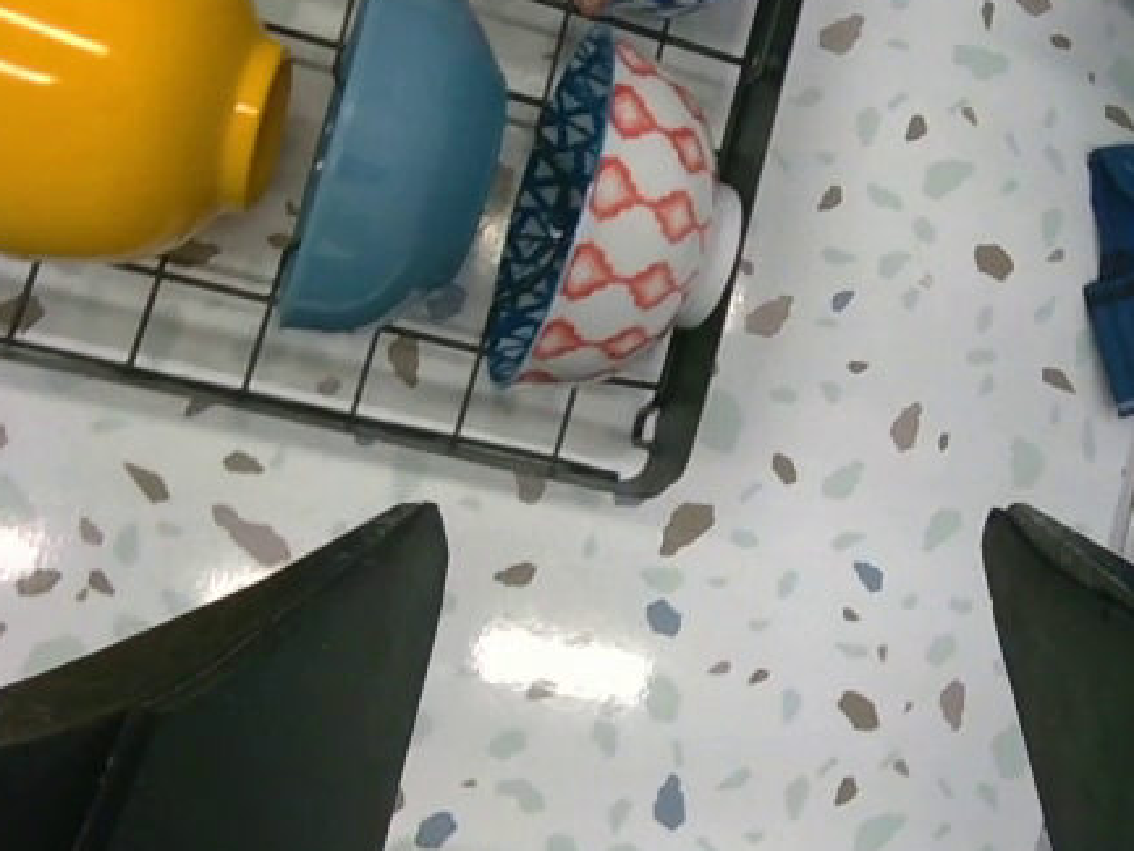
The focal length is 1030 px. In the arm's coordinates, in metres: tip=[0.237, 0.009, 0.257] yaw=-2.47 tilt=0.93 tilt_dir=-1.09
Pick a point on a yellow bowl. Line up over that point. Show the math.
Yellow bowl: pixel (132, 85)
Spot straight below the gripper: (564, 464)
Gap right in the image ≈ -0.116 m
Gap up in the image ≈ 0.098 m
Image right, in the arm's axes = (cos(yaw), sin(yaw)) = (cos(-2.47), sin(-2.47)) = (-0.783, -0.622)
Image up, in the arm's axes = (-sin(yaw), cos(yaw)) = (0.622, -0.783)
Move = gap right × image right + gap up × image up = -0.116 × (-0.783, -0.622) + 0.098 × (0.622, -0.783) = (0.152, -0.005) m
New position = tip + move = (0.237, 0.009) + (0.152, -0.005) = (0.389, 0.004) m
Length of the move = √(0.152² + (-0.005)²) = 0.152 m
Lined up before moving (within 0.02 m)? 0.152 ≥ 0.02, so no
